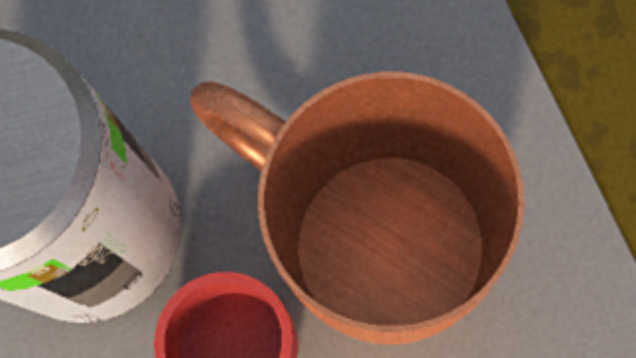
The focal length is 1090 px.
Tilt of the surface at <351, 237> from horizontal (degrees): 0
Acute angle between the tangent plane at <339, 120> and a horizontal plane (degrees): 89
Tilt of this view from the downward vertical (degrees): 14
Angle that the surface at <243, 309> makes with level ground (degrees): 0
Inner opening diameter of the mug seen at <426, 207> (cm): 7
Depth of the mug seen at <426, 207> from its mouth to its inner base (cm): 8
